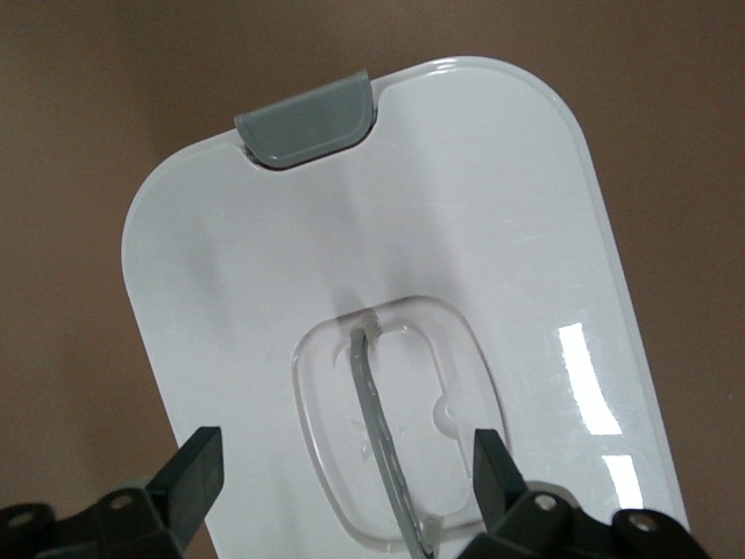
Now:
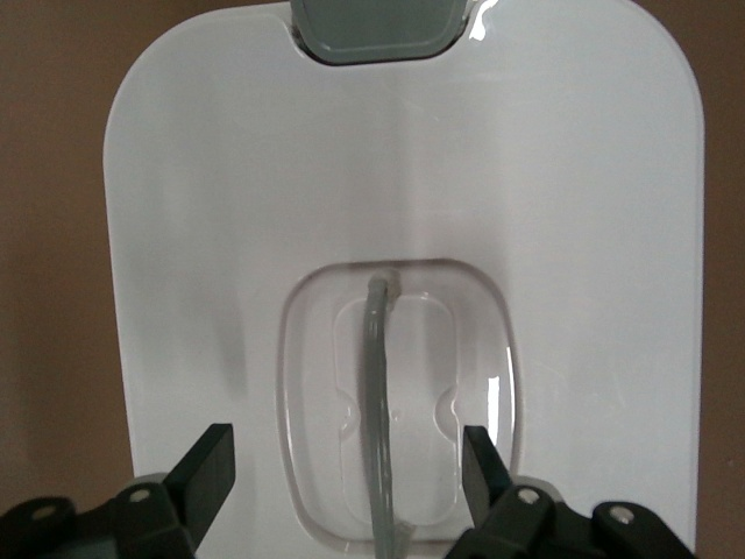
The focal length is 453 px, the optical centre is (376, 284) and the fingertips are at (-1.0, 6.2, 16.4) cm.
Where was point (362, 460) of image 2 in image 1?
[380, 473]
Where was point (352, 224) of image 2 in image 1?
[329, 287]
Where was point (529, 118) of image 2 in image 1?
[446, 172]
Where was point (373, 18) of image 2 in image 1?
[304, 127]
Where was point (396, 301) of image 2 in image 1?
[377, 339]
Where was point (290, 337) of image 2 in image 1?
[303, 386]
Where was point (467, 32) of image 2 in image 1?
[379, 117]
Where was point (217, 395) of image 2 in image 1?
[255, 443]
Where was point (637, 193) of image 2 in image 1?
[547, 213]
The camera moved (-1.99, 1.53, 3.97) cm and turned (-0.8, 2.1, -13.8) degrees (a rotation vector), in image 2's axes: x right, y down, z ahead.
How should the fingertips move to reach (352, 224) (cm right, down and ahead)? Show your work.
Match in image 1: (329, 287)
Lens distortion: small
With the camera's turn undone = (329, 287) rotated by (0.8, -2.1, 13.8) degrees = (314, 267)
Disparity in y = 267 - 224 = 43 px
Pixels from centre = 267 - 284 = -17 px
Depth = (focal length × move down - pixels from centre × move ahead) / disparity = (453 × 1.53 - (-17) × 3.97) / 43 = (693.09 - (-67.49)) / 43 = 760.58 / 43 = 17.7 cm
Right of the camera = (x - centre x) × depth / focal length = (352 - 376) × 17.7 / 453 = -0.9 cm
Down from the camera = (y - centre y) × depth / focal length = (224 - 284) × 17.7 / 453 = -2.3 cm
Offset = (right, down, depth) - fingertips = (-0.9, -2.3, 17.7) - (-1.0, 6.2, 16.4) = (0.1, -8.5, 1.3) cm
Between the fingers? no
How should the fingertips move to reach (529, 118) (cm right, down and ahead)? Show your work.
Match in image 1: (446, 172)
Lens distortion: small
With the camera's turn undone = (446, 172) rotated by (0.8, -2.1, 13.8) degrees = (455, 184)
Disparity in x = 455 - 529 = -74 px
Pixels from centre = 455 - 376 = 79 px
Depth = (focal length × move right - pixels from centre × move ahead) / disparity = (453 × (-1.99) - 79 × 3.97) / (-74) = (-901.47 - 313.63) / (-74) = -1215.1 / (-74) = 16.4 cm
Right of the camera = (x - centre x) × depth / focal length = (529 - 376) × 16.4 / 453 = 5.5 cm
Down from the camera = (y - centre y) × depth / focal length = (118 - 284) × 16.4 / 453 = -6.0 cm
Offset = (right, down, depth) - fingertips = (5.5, -6.0, 16.4) - (-1.0, 6.2, 16.4) = (6.5, -12.2, 0.0) cm
Between the fingers? no
